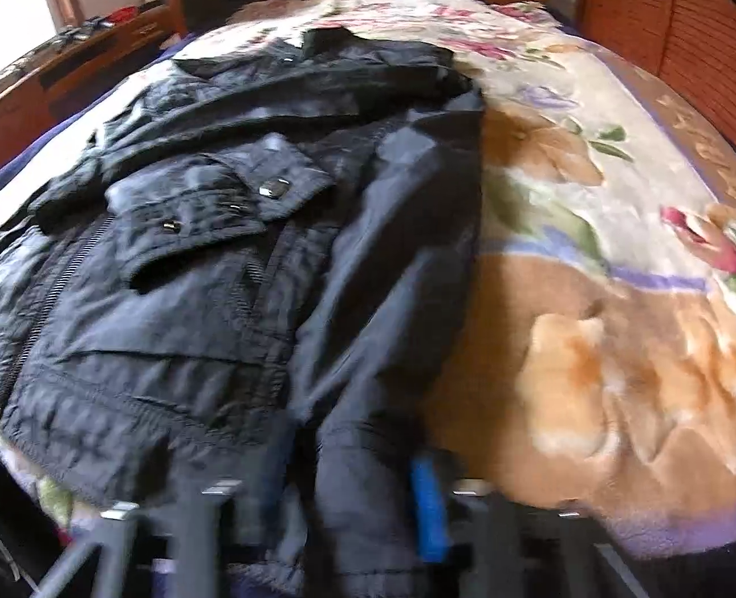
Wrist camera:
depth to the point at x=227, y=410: 12.0 cm
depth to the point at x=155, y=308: 14.1 cm
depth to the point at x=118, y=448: 10.5 cm
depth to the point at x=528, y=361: 13.4 cm
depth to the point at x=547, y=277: 16.4 cm
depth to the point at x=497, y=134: 27.6 cm
